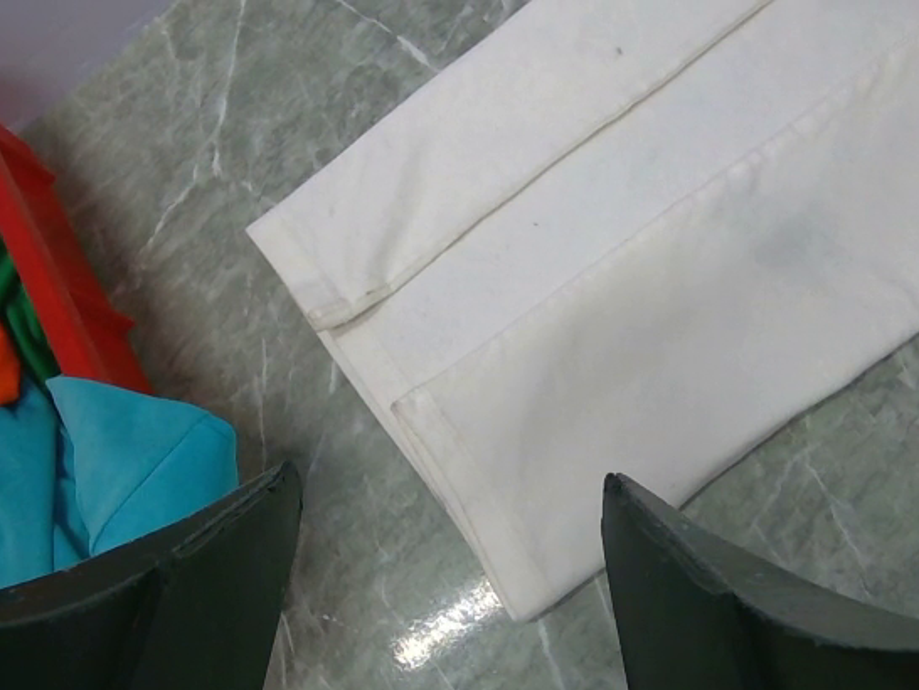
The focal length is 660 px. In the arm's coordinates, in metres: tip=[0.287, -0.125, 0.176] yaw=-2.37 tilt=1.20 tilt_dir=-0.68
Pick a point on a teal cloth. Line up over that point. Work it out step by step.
Teal cloth: at (49, 487)
Going straight down, the gripper lands at: (559, 550)
Error right in the image ≈ -0.264 m
Error up in the image ≈ 0.031 m
Image right, in the arm's axes = (cos(yaw), sin(yaw)) = (cos(-2.37), sin(-2.37)) = (-0.717, -0.697)
Image up, in the arm's axes = (-sin(yaw), cos(yaw)) = (0.697, -0.717)
Move = error right × image right + error up × image up = -0.264 × (-0.717, -0.697) + 0.031 × (0.697, -0.717) = (0.211, 0.162) m
Target = tip + move = (0.287, -0.125) + (0.211, 0.162) = (0.498, 0.037) m
Distance to move = √(0.211² + 0.162²) = 0.266 m
Already lined up (within 0.02 m)? 0.266 ≥ 0.02, so no
